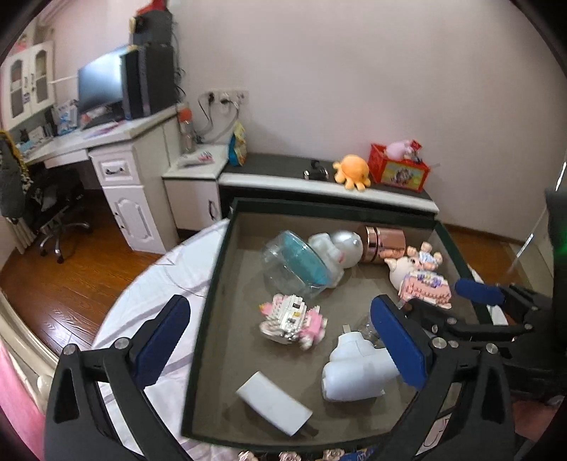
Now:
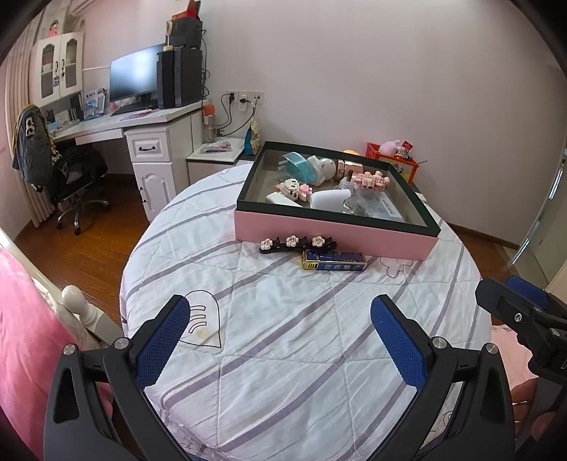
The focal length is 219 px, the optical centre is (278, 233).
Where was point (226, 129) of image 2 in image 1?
[207, 136]
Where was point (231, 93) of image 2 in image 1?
[210, 93]
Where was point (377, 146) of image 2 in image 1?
[383, 147]
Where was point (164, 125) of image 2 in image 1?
[130, 143]
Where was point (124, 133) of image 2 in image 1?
[89, 154]
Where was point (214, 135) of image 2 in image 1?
[194, 143]
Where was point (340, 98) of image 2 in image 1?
[339, 92]
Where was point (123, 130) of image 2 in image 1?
[87, 151]
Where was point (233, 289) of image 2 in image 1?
out of view
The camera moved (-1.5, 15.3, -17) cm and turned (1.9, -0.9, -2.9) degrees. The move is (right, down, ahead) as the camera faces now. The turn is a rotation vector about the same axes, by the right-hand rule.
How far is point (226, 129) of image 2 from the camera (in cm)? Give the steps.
In image 1: (207, 136)
Lens distortion: too large to triangulate
Depth ≈ 135.6 cm
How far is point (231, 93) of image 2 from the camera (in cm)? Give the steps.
In image 1: (210, 93)
Lens distortion: too large to triangulate
Depth ≈ 119.0 cm
